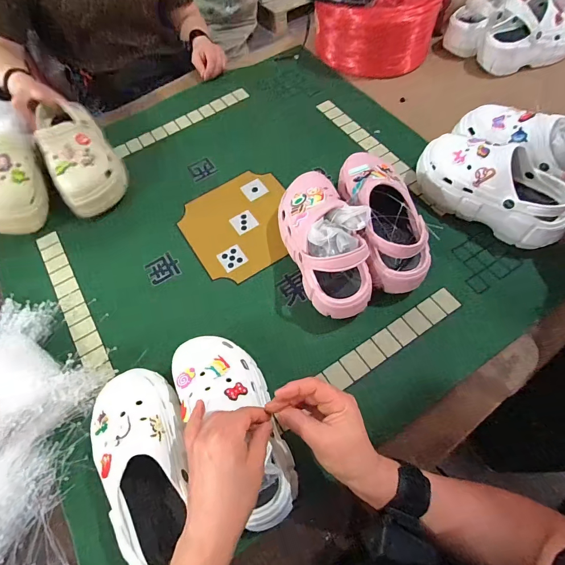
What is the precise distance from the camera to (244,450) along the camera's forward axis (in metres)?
0.32

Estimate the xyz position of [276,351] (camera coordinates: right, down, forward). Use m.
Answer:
(-0.009, 0.110, 0.549)

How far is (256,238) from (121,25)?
2.270 feet

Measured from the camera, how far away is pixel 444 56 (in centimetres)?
85.2

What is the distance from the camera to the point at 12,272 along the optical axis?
63.2 centimetres

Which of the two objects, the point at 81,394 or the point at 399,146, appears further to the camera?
the point at 399,146

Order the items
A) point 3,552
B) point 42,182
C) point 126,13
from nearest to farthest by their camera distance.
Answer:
point 3,552
point 42,182
point 126,13

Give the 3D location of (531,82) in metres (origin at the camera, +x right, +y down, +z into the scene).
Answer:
(0.567, -0.455, 0.786)

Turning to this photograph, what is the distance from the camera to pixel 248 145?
78.3cm

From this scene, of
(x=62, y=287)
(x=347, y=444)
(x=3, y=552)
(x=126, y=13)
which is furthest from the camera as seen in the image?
(x=126, y=13)

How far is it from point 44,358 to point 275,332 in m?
0.35

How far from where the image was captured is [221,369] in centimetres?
45.0

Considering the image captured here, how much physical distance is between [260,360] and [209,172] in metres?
0.42

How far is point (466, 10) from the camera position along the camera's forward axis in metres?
0.82

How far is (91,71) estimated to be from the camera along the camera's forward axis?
923mm

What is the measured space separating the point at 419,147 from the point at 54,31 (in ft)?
3.04

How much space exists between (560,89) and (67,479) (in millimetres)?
1159

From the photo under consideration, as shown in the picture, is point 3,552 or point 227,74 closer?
point 3,552

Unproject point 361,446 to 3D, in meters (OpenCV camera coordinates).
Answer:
(0.081, 0.169, 0.352)

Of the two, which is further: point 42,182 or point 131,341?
point 42,182

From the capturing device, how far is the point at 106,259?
0.65m

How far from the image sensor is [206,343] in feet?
1.58

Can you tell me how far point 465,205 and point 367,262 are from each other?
221 mm
